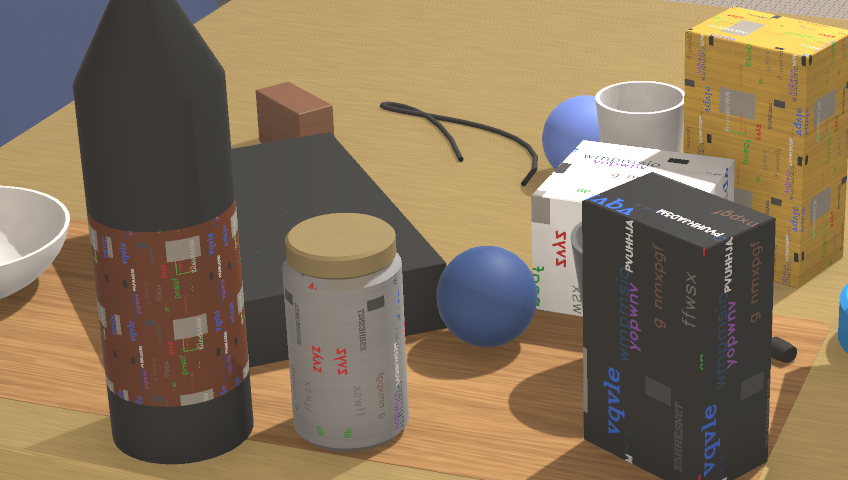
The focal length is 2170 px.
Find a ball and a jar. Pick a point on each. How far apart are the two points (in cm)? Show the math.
Ball: at (487, 296), depth ≈ 139.4 cm
Jar: at (345, 331), depth ≈ 127.5 cm
Offset across the image ≈ 8.9 cm
Depth offset = 139.4 − 127.5 = 11.9 cm
Straight-line distance = √(offset across the image² + depth offset²) = √(8.9² + 11.9²) = 14.9 cm
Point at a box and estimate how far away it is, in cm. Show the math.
Pixel: (677, 329)
Opposite edges: (583, 326), (771, 326)
Size in pixels = 771 − 583 = 188 px
True size ≈ 11.2 cm
Depth = focal length × true size ÷ size in pixels = 2170 × 11.2 ÷ 188 = 129.3 cm
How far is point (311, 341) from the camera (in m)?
1.284
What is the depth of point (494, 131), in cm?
177.1
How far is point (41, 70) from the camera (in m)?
2.002
